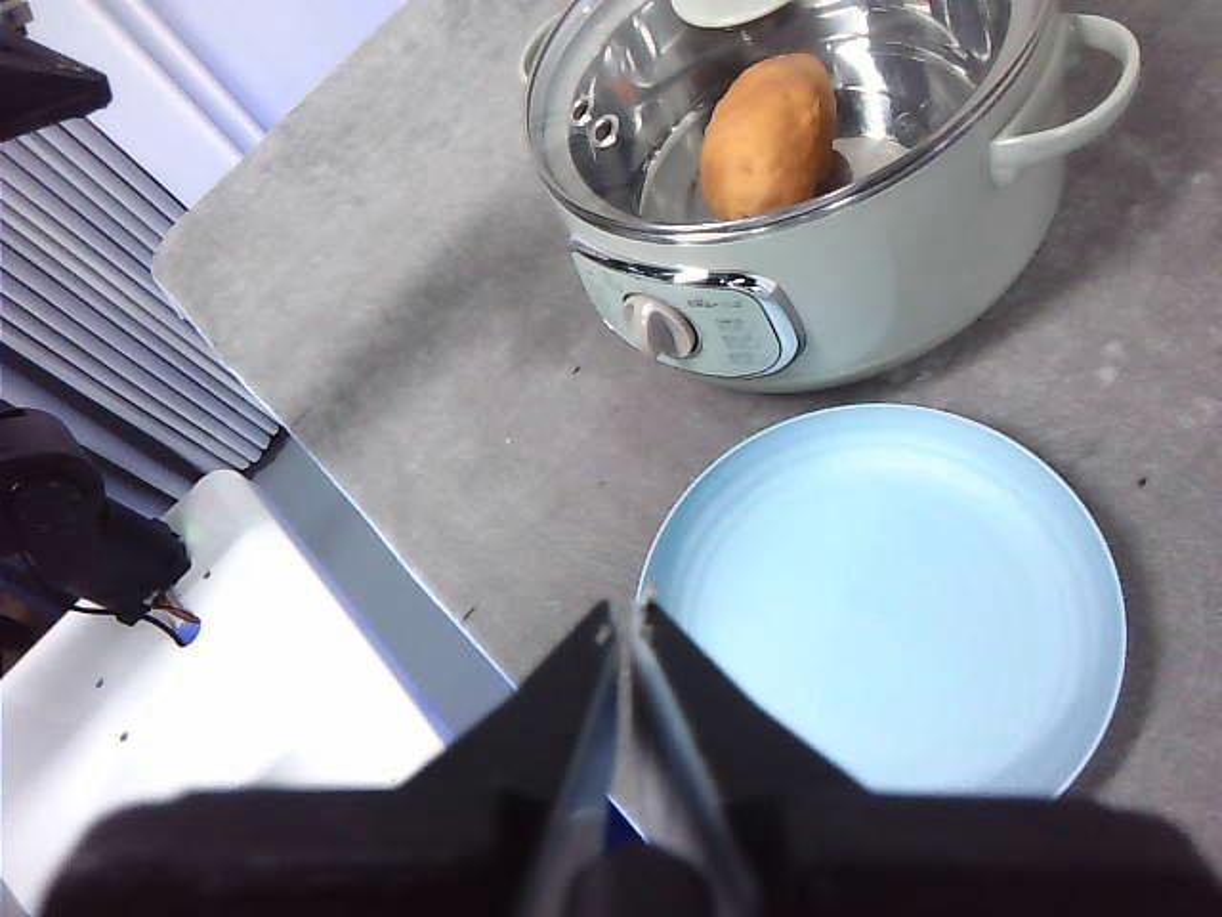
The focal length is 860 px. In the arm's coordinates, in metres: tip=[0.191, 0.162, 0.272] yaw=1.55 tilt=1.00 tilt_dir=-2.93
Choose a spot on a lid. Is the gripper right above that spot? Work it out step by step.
Lid: at (631, 81)
Where the gripper would land: (838, 875)
Offset right in the image ≈ -0.049 m
Offset up in the image ≈ 0.375 m
Image right, in the arm's axes = (cos(yaw), sin(yaw)) = (cos(1.55), sin(1.55)) = (0.021, 1.000)
Image up, in the arm's axes = (-sin(yaw), cos(yaw)) = (-1.000, 0.021)
Move = offset right × image right + offset up × image up = -0.049 × (0.021, 1.000) + 0.375 × (-1.000, 0.021) = (-0.376, -0.041) m
Target = tip + move = (0.191, 0.162) + (-0.376, -0.041) = (-0.185, 0.121) m
Length of the move = √((-0.376)² + (-0.041)²) = 0.378 m
Lined up (within 0.02 m)? 0.378 ≥ 0.02, so no
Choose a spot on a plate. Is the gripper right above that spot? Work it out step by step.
Plate: at (884, 568)
Where the gripper would land: (838, 875)
Offset right in the image ≈ 0.038 m
Offset up in the image ≈ 0.121 m
Image right, in the arm's axes = (cos(yaw), sin(yaw)) = (cos(1.55), sin(1.55)) = (0.021, 1.000)
Image up, in the arm's axes = (-sin(yaw), cos(yaw)) = (-1.000, 0.021)
Move = offset right × image right + offset up × image up = 0.038 × (0.021, 1.000) + 0.121 × (-1.000, 0.021) = (-0.120, 0.041) m
Target = tip + move = (0.191, 0.162) + (-0.120, 0.041) = (0.071, 0.203) m
Length of the move = √((-0.120)² + 0.041²) = 0.127 m
Lined up (within 0.02 m)? 0.127 ≥ 0.02, so no
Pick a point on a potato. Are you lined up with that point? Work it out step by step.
Potato: at (766, 157)
Where the gripper would land: (838, 875)
Offset right in the image ≈ 0.017 m (measured parallel to the ground, though from here the point appears left of the landing spot)
Offset up in the image ≈ 0.292 m
Image right, in the arm's axes = (cos(yaw), sin(yaw)) = (cos(1.55), sin(1.55)) = (0.021, 1.000)
Image up, in the arm's axes = (-sin(yaw), cos(yaw)) = (-1.000, 0.021)
Move = offset right × image right + offset up × image up = 0.017 × (0.021, 1.000) + 0.292 × (-1.000, 0.021) = (-0.292, 0.023) m
Target = tip + move = (0.191, 0.162) + (-0.292, 0.023) = (-0.101, 0.185) m
Length of the move = √((-0.292)² + 0.023²) = 0.293 m
Lined up (within 0.02 m)? 0.293 ≥ 0.02, so no
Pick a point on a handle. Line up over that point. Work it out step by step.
Handle: at (1012, 153)
Where the gripper would land: (838, 875)
Offset right in the image ≈ 0.111 m
Offset up in the image ≈ 0.228 m
Image right, in the arm's axes = (cos(yaw), sin(yaw)) = (cos(1.55), sin(1.55)) = (0.021, 1.000)
Image up, in the arm's axes = (-sin(yaw), cos(yaw)) = (-1.000, 0.021)
Move = offset right × image right + offset up × image up = 0.111 × (0.021, 1.000) + 0.228 × (-1.000, 0.021) = (-0.226, 0.116) m
Target = tip + move = (0.191, 0.162) + (-0.226, 0.116) = (-0.035, 0.278) m
Length of the move = √((-0.226)² + 0.116²) = 0.254 m
Lined up to begin with (within 0.02 m)? 0.254 ≥ 0.02, so no
